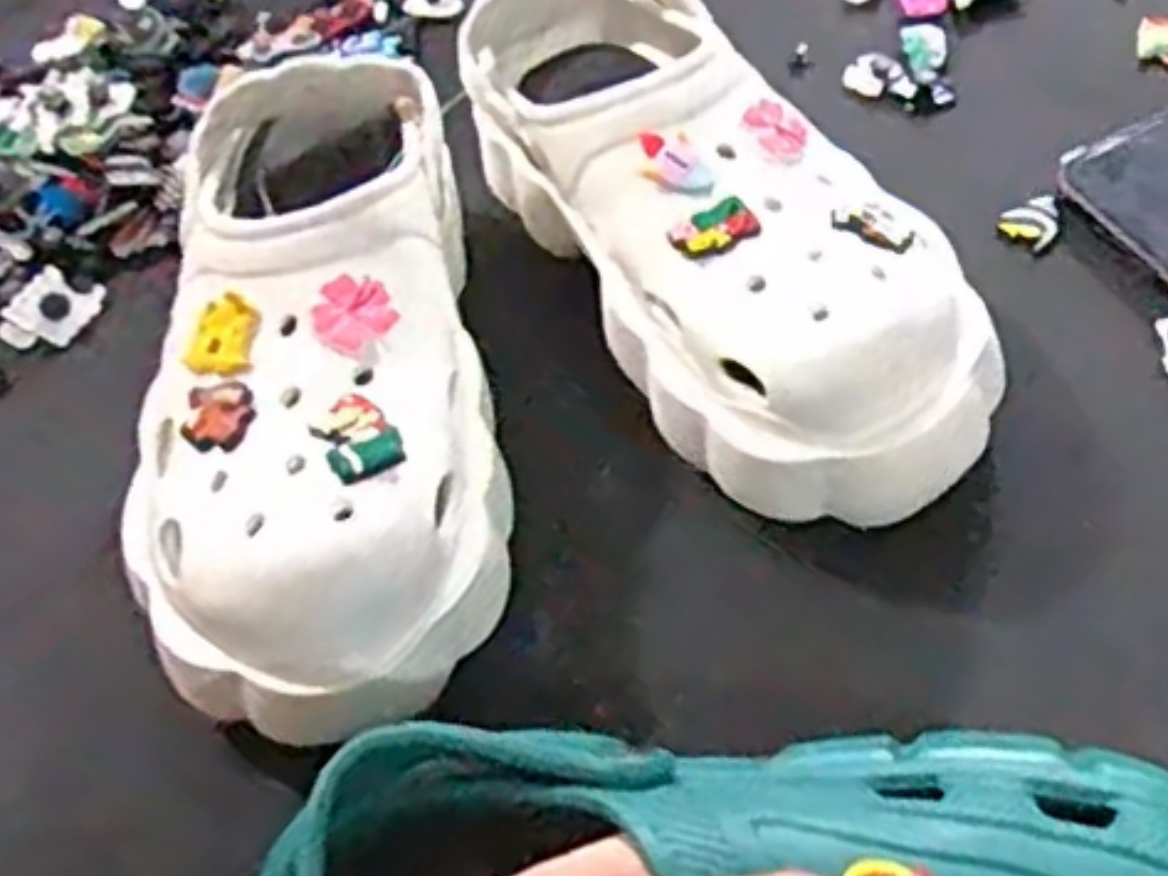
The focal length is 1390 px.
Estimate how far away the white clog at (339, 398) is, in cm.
47.9
